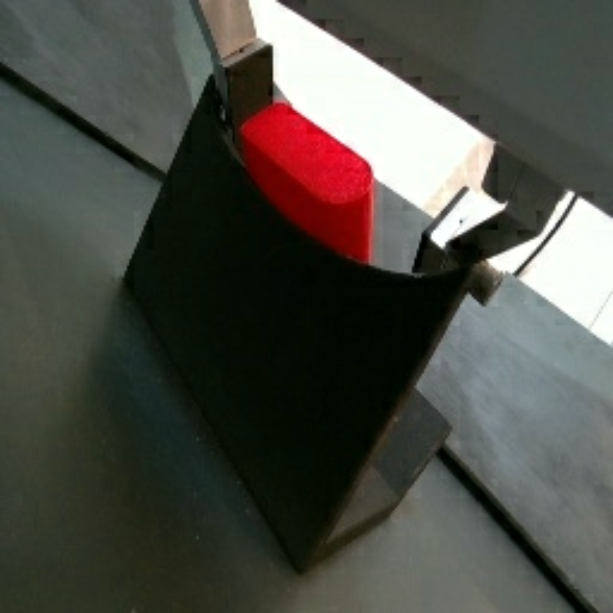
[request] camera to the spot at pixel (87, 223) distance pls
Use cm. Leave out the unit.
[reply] 18.0
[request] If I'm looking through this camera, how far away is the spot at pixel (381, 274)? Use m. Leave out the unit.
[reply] 0.100
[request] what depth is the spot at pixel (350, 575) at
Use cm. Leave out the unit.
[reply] 11.3
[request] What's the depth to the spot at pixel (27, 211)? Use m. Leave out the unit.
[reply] 0.149
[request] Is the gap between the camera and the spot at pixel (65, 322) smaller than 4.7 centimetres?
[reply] no
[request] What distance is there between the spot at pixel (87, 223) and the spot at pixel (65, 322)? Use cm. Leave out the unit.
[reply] 8.1
